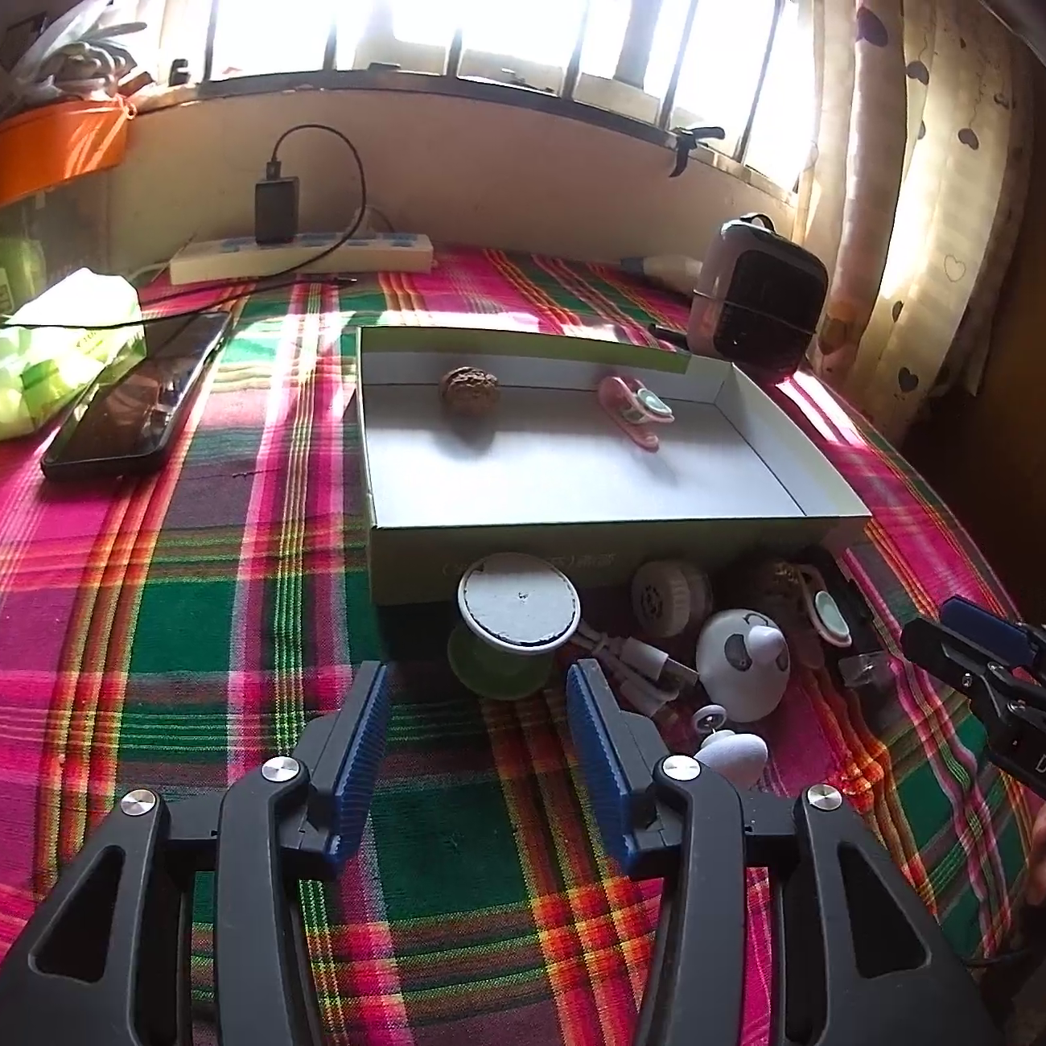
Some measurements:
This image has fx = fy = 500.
Which is the more faraway one, the pink clip at [631, 408] or the white cap at [516, 622]? Use a full sentence. Answer: In terms of distance to the camera, between the pink clip at [631, 408] and the white cap at [516, 622] the larger belongs to the pink clip.
Does the brown walnut at [470, 389] fit in 4 centimeters of space side to side? Answer: Yes
In three-dimensional space, how far apart are the pink clip at [631, 408] and the white cap at [516, 622]? Use a full sentence. Answer: The direct distance between the pink clip at [631, 408] and the white cap at [516, 622] works out to 17.9 centimeters.
